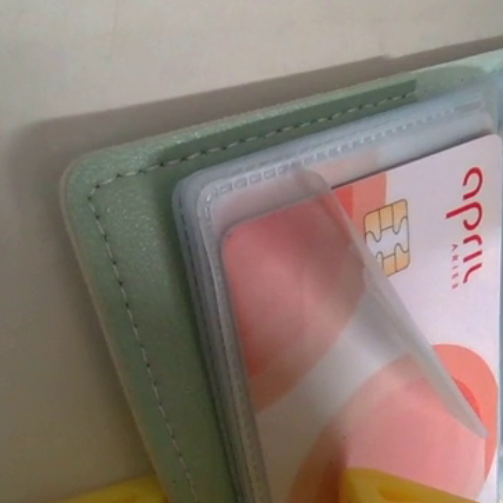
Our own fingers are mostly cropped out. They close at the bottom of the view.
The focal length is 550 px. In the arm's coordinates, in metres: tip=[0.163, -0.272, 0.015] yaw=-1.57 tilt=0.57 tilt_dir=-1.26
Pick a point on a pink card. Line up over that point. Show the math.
Pink card: at (427, 281)
Where the gripper would land: (257, 494)
Gap right in the picture ≈ 0.028 m
Gap up in the picture ≈ 0.036 m
Picture right, in the arm's axes = (cos(yaw), sin(yaw)) = (cos(-1.57), sin(-1.57)) = (0.001, -1.000)
Picture up, in the arm's axes = (-sin(yaw), cos(yaw)) = (1.000, 0.001)
Move = gap right × picture right + gap up × picture up = 0.028 × (0.001, -1.000) + 0.036 × (1.000, 0.001) = (0.036, -0.028) m
Target = tip + move = (0.163, -0.272) + (0.036, -0.028) = (0.199, -0.300) m
Distance to move = √(0.036² + (-0.028)²) = 0.046 m
Lined up before the move (within 0.02 m)? 0.046 ≥ 0.02, so no
